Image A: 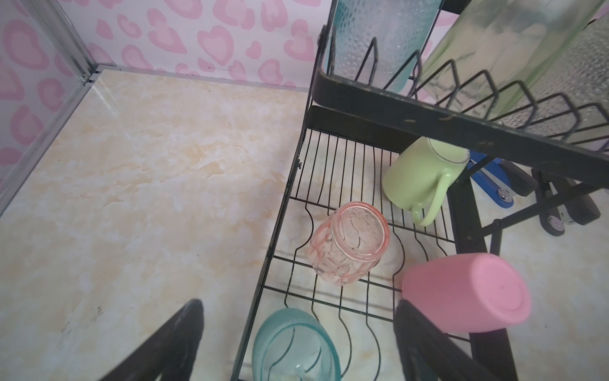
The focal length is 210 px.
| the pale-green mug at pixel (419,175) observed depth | 30 centimeters. |
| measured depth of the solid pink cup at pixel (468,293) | 20 centimeters. |
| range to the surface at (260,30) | 43 centimeters. |
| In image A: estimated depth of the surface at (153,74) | 48 centimeters. |
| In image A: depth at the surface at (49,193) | 32 centimeters. |
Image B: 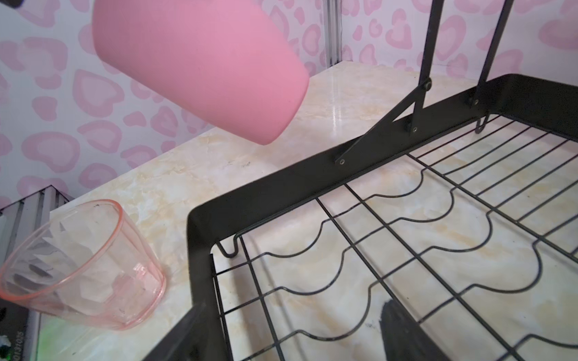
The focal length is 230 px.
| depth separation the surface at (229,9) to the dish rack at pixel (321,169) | 12 centimeters. |
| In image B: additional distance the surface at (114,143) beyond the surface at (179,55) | 35 centimeters. |
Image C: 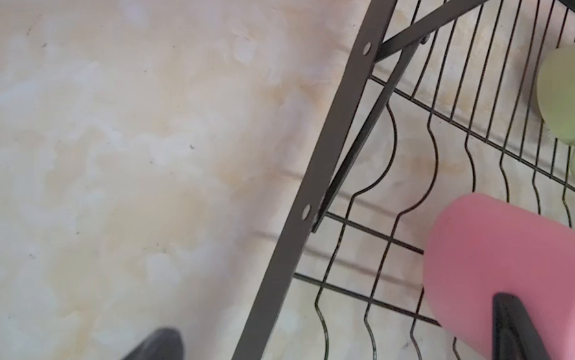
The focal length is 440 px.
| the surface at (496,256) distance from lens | 20 centimeters. |
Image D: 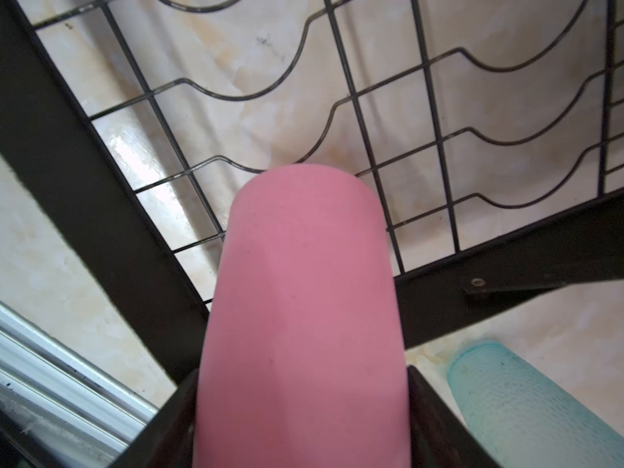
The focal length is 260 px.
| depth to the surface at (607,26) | 15 centimeters. |
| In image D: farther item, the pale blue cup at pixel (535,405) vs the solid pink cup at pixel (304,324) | The pale blue cup. |
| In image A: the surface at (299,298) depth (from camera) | 29 centimeters. |
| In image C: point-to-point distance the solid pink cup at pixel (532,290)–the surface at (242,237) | 17 centimeters. |
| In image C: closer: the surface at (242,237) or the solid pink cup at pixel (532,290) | The solid pink cup at pixel (532,290). |
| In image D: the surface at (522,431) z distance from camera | 16 centimeters. |
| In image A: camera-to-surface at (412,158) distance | 30 centimeters. |
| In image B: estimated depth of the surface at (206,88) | 12 centimeters. |
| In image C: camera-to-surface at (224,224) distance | 29 centimeters. |
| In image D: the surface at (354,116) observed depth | 15 centimeters. |
